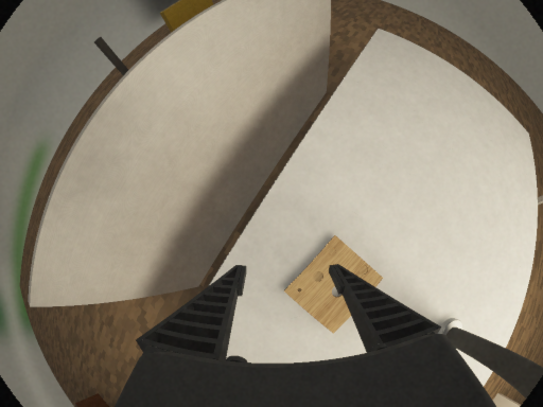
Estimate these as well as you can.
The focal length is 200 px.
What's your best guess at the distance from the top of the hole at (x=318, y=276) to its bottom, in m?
0.005 metres.
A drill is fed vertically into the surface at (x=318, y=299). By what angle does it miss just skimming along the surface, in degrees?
90°.
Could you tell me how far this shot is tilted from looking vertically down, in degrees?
18°.
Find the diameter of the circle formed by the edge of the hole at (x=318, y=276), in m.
0.023 metres.
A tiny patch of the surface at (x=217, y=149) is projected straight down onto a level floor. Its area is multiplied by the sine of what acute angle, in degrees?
0°.
